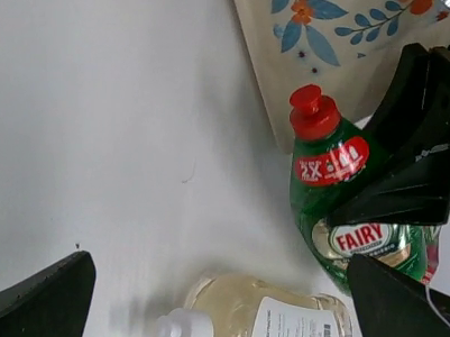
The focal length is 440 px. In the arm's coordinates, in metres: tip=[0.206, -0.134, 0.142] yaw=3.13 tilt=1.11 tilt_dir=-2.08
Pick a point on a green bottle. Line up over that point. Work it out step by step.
Green bottle: at (336, 156)
Going straight down, the gripper lands at: (58, 249)
Gap right in the image ~ 0.138 m
Gap up in the image ~ 0.060 m
Image right, in the arm's axes = (cos(yaw), sin(yaw)) = (cos(3.13), sin(3.13)) = (-1.000, 0.012)
Image up, in the arm's axes = (-sin(yaw), cos(yaw)) = (-0.012, -1.000)
Move = gap right * image right + gap up * image up = 0.138 * (-1.000, 0.012) + 0.060 * (-0.012, -1.000) = (-0.139, -0.058) m
Target = tip + move = (0.206, -0.134) + (-0.139, -0.058) = (0.067, -0.192) m
Length of the move = sqrt((-0.139)**2 + (-0.058)**2) = 0.151 m
Already lined up (within 0.02 m)? 0.151 >= 0.02, so no
